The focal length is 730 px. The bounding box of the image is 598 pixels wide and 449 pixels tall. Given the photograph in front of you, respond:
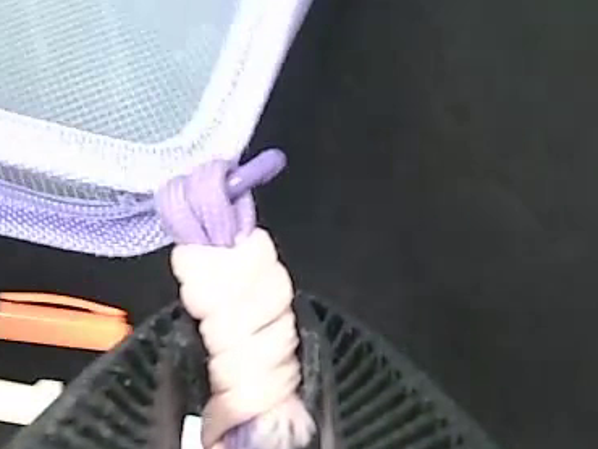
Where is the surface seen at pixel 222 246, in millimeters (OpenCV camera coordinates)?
(-13, 4, 119)

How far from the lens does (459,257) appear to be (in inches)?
10.93

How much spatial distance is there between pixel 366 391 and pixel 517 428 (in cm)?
19.4

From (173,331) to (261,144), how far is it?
15.3 centimetres

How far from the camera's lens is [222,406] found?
119mm

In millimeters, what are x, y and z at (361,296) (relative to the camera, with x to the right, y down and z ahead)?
(23, 26, 268)

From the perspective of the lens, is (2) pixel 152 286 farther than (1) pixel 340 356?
Yes

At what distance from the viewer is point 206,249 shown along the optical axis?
4.70 inches

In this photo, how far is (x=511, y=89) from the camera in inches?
11.31

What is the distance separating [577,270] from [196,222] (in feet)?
0.693

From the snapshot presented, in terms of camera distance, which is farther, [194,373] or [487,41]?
[487,41]

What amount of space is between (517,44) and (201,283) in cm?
21.5

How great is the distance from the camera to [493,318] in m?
0.279

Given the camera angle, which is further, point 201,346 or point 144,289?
point 144,289

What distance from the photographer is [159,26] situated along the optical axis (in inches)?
9.94

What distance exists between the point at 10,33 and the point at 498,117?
180 mm

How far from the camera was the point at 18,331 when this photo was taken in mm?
234

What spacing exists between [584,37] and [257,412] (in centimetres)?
24.0

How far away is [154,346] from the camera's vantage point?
0.377ft

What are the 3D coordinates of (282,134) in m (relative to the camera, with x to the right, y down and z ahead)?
(-0.006, -0.033, 0.266)

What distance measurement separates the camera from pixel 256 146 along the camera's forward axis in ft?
0.868
